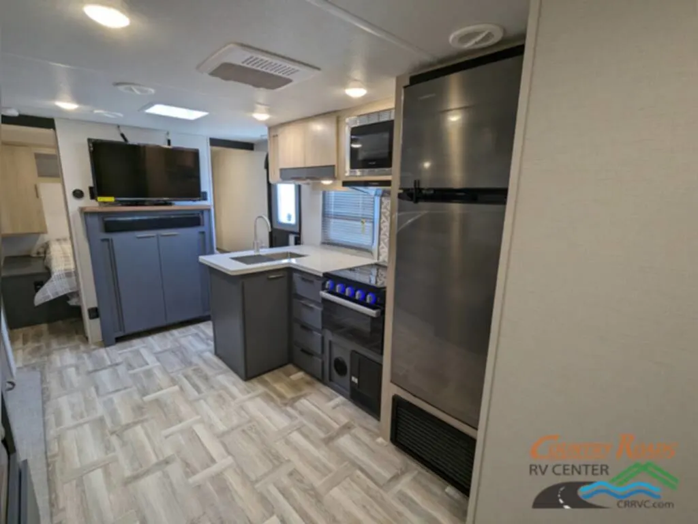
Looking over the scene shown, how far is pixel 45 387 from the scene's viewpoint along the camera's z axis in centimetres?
255

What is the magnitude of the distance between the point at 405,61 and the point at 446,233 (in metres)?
0.86

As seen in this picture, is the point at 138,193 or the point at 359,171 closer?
the point at 359,171

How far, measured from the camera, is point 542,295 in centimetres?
95

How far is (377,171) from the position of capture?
2.16 m

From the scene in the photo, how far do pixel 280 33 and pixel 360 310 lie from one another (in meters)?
1.50

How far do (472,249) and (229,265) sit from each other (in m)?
1.87

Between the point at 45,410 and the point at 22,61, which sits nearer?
the point at 22,61

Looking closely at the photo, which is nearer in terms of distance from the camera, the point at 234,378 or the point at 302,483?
the point at 302,483

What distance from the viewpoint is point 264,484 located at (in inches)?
68.4

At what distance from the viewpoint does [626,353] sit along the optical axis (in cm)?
82

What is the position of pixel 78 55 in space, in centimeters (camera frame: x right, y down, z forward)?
(-128, -98, 153)

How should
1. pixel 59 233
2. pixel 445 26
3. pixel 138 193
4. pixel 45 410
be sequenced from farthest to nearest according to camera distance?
pixel 59 233, pixel 138 193, pixel 45 410, pixel 445 26

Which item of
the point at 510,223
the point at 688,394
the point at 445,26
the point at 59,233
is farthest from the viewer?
the point at 59,233

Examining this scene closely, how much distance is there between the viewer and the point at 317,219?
3398mm

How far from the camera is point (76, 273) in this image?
10.5 ft

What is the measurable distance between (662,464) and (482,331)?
69 cm

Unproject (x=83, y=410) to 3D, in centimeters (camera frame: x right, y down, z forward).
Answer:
(-188, 105, 229)

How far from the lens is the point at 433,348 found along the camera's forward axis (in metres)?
1.64

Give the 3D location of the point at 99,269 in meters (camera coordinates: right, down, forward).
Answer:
(-2.36, 0.07, 3.06)

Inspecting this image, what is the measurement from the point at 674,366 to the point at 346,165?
2.05 metres

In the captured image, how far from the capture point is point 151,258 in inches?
131

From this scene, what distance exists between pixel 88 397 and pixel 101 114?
229 cm
